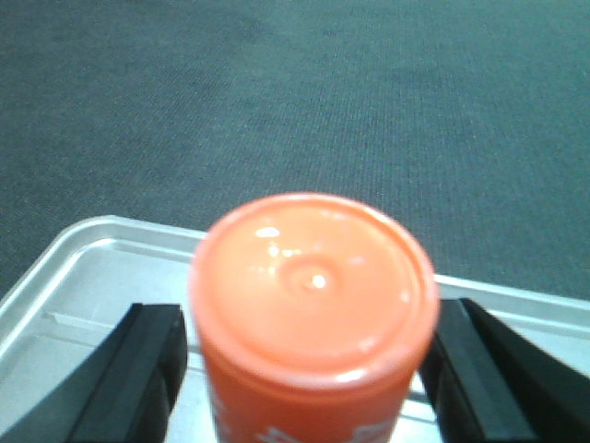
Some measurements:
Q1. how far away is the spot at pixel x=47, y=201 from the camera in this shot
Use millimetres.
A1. ~207 millimetres

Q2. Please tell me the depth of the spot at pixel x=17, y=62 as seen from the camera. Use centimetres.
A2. ~31.0 centimetres

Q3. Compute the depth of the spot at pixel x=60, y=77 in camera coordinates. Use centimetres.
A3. ~29.8 centimetres

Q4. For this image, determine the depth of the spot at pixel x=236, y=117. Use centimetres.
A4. ~27.2 centimetres

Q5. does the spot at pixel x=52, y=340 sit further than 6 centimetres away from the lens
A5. yes

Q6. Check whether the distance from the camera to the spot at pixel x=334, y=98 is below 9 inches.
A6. no

